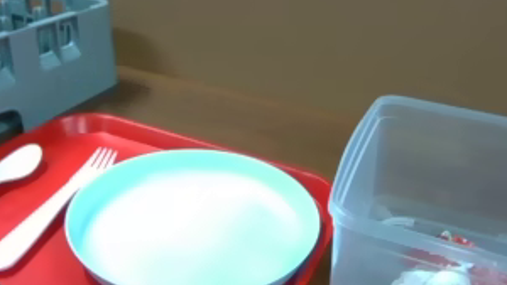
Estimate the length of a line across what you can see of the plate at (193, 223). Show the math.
Physical size ≈ 17.7 cm
Edges: (66, 231), (318, 231)
Apparent size = 318 − 66 = 252 px
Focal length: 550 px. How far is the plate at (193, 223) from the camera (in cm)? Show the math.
Distance = focal length × physical size / apparent size = 550 × 17.7 / 252 = 38.6 cm
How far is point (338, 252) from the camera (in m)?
0.29
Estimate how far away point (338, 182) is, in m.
0.31
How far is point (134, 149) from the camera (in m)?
0.52
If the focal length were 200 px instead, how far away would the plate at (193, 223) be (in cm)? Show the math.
Distance = focal length × physical size / apparent size = 200 × 17.7 / 252 = 14.0 cm
